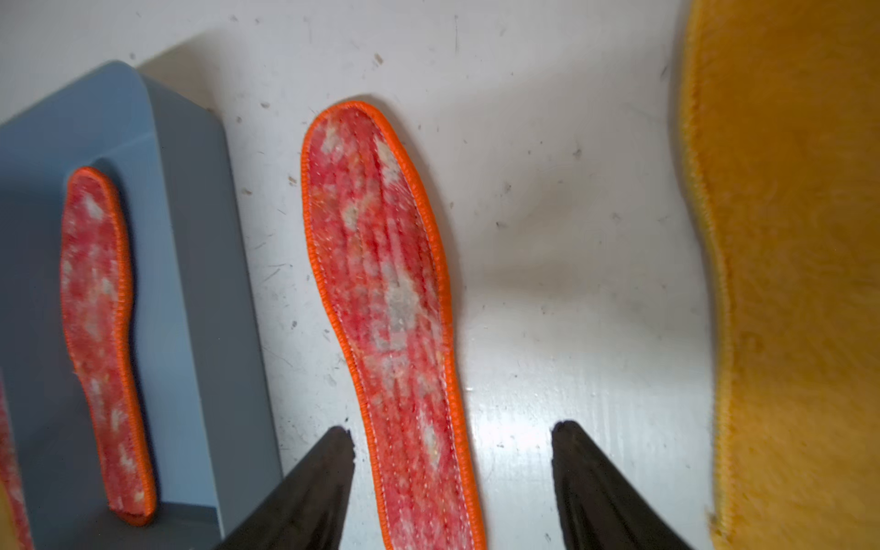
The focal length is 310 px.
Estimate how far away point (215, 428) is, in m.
0.154
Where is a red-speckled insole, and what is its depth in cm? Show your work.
Pixel: (96, 262)
Edges: (83, 168), (120, 516)
Apparent span = √((120 − 83)² + (516 − 168)²) = 350 px
Actual span ≈ 23.0 cm
Depth = focal length × actual span / apparent span = 310 × 23.0 / 350 = 20.4 cm
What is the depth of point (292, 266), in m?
0.178
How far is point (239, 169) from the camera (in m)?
0.185
